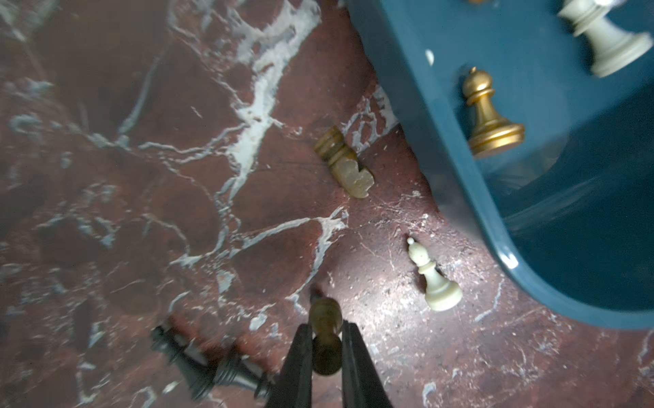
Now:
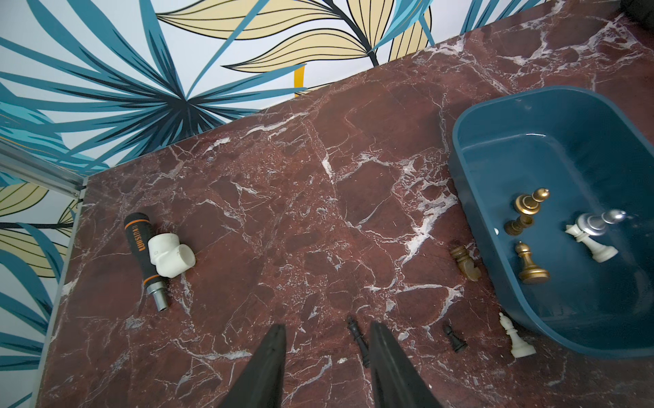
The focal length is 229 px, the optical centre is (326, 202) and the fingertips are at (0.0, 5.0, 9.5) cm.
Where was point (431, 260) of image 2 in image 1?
[283, 174]
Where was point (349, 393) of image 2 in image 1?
out of view
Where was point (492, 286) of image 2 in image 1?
[399, 190]
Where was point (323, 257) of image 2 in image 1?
[71, 229]
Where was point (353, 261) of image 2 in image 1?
[135, 221]
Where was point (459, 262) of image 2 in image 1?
[333, 166]
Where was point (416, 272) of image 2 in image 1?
[260, 205]
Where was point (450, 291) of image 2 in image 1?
[326, 224]
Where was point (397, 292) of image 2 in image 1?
[232, 254]
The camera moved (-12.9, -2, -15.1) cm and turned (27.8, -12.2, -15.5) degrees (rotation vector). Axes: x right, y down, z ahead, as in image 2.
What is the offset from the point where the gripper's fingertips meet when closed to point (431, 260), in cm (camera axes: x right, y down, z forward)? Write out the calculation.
Match in image 1: (283, 174)
Lens distortion: small
Without the rotation = (283, 174) rotated by (-27.8, 12.2, 15.5) degrees = (325, 283)
Shift in x = 325 - 431 = -106 px
Pixels from centre = 325 - 326 = -1 px
Depth = (focal length * move right - pixels from centre * move ahead) / shift = (229 * (-12.9) - (-1) * (-15.1)) / (-106) = (-2954.1 - 15.1) / (-106) = -2969.2 / (-106) = 28.0 cm
Right of the camera ~ 12.8 cm
Down from the camera ~ 6.7 cm
Offset = (right, down, depth) - fingertips = (12.8, 6.7, 28.0) - (0.0, 5.0, 9.5) = (12.8, 1.7, 18.5) cm
If I closed now, would that point be between the fingertips? no
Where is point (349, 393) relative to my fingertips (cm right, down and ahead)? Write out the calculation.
Match in image 1: out of view, so can't triangulate
Depth ~ 24.6 cm
Right of the camera ~ 2.5 cm
Down from the camera ~ 19.3 cm
Offset = (right, down, depth) - fingertips = (2.5, 19.3, 24.6) - (0.0, 5.0, 9.5) = (2.5, 14.3, 15.1) cm
If I closed now, would that point be between the fingertips? no
